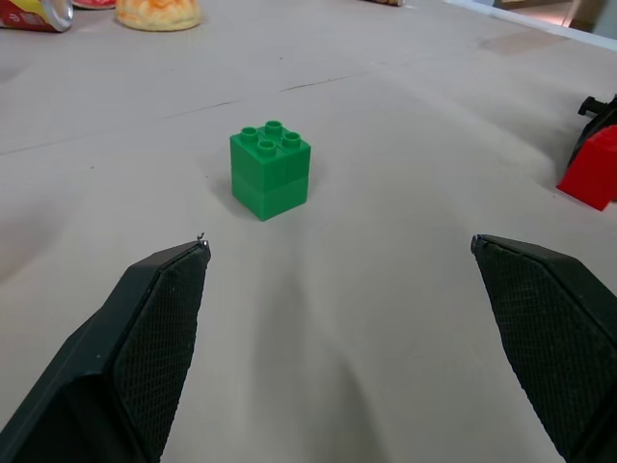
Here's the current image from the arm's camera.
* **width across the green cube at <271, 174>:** 4cm
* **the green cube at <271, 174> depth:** 19cm
